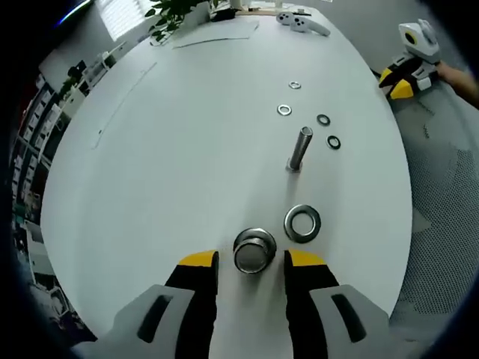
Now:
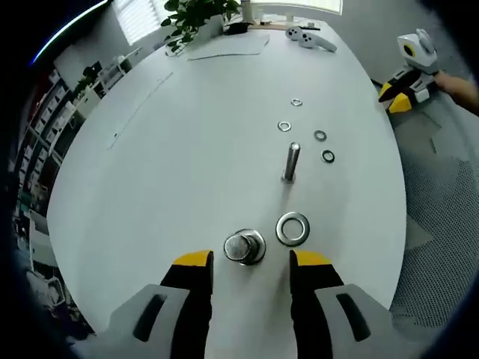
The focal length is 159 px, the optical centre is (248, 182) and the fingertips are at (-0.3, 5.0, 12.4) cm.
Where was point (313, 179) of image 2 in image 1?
[320, 168]
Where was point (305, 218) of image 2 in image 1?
[316, 211]
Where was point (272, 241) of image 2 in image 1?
[281, 237]
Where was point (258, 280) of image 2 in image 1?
[268, 279]
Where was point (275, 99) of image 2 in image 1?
[270, 83]
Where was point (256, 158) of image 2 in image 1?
[256, 146]
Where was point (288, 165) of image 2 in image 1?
[296, 152]
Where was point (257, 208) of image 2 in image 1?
[262, 201]
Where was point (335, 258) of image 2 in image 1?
[342, 253]
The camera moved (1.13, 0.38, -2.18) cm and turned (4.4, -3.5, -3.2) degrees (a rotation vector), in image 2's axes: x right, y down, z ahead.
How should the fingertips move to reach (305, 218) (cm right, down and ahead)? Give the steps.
In image 1: (316, 211)
Lens distortion: small
Without the rotation = (316, 211) rotated by (-4.4, 3.5, 3.2) degrees = (327, 229)
Parallax in x = 327 - 305 = 22 px
Pixels from centre = 327 - 248 = 79 px
Depth = (focal length · move right - pixels from centre · move ahead) / parallax = (159 · 1.13 - 79 · (-2.18)) / 22 = (179.67 - (-172.22)) / 22 = 351.89 / 22 = 16.0 cm
Right of the camera ≈ 6.2 cm
Down from the camera ≈ 3.9 cm
From the fingertips = (right, down, depth) - fingertips = (6.2, 3.9, 16.0) - (-0.3, 5.0, 12.4) = (6.5, -1.1, 3.6) cm
Would the fingertips close on that exact spot? no
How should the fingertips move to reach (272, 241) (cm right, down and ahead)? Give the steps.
In image 1: (281, 237)
Lens distortion: small
Without the rotation = (281, 237) rotated by (-4.4, 3.5, 3.2) degrees = (289, 254)
Parallax in x = 289 - 272 = 17 px
Pixels from centre = 289 - 248 = 41 px
Depth = (focal length · move right - pixels from centre · move ahead) / parallax = (159 · 1.13 - 41 · (-2.18)) / 17 = (179.67 - (-89.38)) / 17 = 269.05 / 17 = 15.8 cm
Right of the camera ≈ 2.6 cm
Down from the camera ≈ 6.2 cm
From the fingertips = (right, down, depth) - fingertips = (2.6, 6.2, 15.8) - (-0.3, 5.0, 12.4) = (2.9, 1.2, 3.4) cm
Would the fingertips close on that exact spot? no
